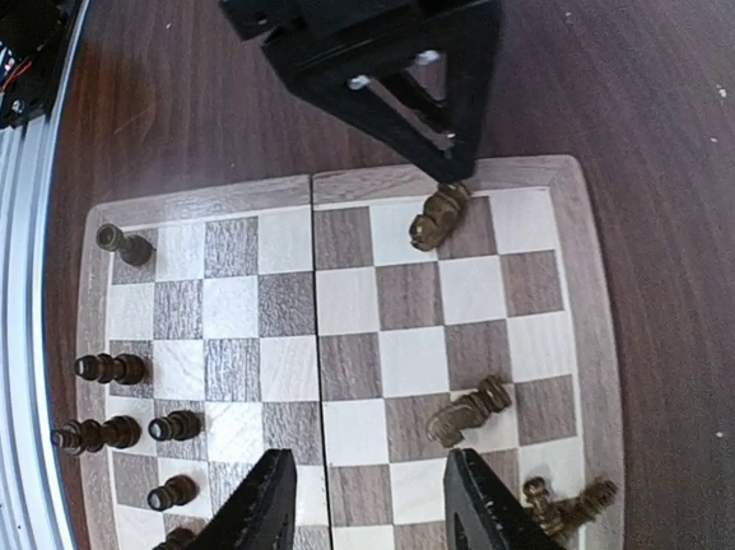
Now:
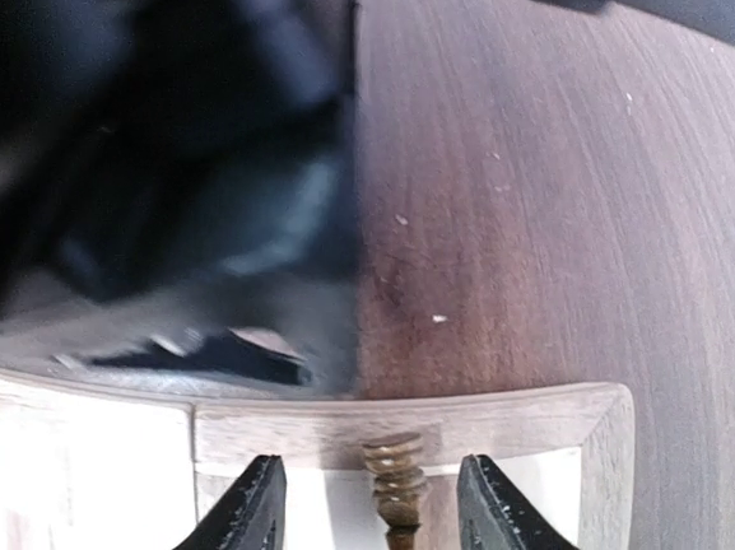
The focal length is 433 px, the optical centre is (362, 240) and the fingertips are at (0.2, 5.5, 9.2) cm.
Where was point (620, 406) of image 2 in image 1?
[570, 165]
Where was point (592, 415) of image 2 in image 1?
[552, 168]
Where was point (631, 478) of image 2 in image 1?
[588, 212]
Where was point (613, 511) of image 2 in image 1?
[581, 232]
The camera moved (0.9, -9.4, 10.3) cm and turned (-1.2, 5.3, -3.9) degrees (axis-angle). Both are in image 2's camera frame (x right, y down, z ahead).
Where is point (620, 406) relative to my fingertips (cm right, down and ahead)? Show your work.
Same point in image 1: (570, 165)
Lens distortion: too large to triangulate
Estimated depth ~ 12.1 cm
Right of the camera ~ 8.7 cm
Down from the camera ~ 5.6 cm
Offset = (right, down, depth) - fingertips = (8.7, 5.6, 12.1) - (0.2, 5.5, 9.2) = (8.5, 0.1, 2.9) cm
Between the fingers? no
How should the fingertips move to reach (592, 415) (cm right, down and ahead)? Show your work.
Same point in image 1: (552, 168)
Lens distortion: too large to triangulate
Estimated depth ~ 12.0 cm
Right of the camera ~ 7.5 cm
Down from the camera ~ 5.7 cm
Offset = (right, down, depth) - fingertips = (7.5, 5.7, 12.0) - (0.2, 5.5, 9.2) = (7.3, 0.2, 2.8) cm
Between the fingers? no
